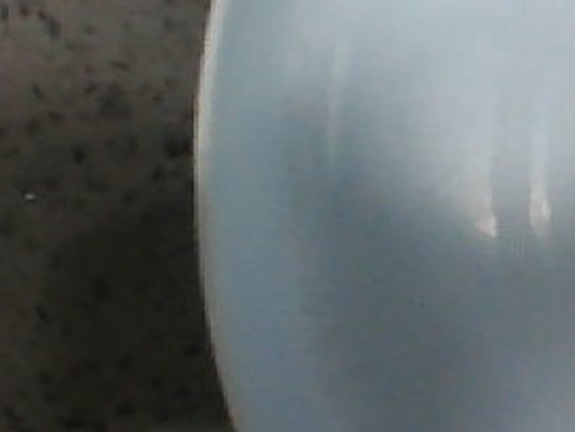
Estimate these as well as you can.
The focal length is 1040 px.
Prompt: Please tell me the depth of the spot at (482,362) as seen from the camera. Give it in centimeters. A rough figure will do. Format: JSON
Response: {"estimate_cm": 14}

Prompt: how far the spot at (482,362) from the spot at (316,69)
Give it in centimeters. A rough figure will do. Format: JSON
Response: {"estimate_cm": 4}

Prompt: does the spot at (339,184) sit further than 30 cm away from the lens
Format: JSON
Response: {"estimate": false}

Prompt: Find the depth of the spot at (60,322). Give it in centimeters. A rough figure will do. Format: JSON
Response: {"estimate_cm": 14}

Prompt: Tell me the distance from the viewpoint to the spot at (524,9). Give it in centimeters. A rough figure will do. Format: JSON
Response: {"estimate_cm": 13}

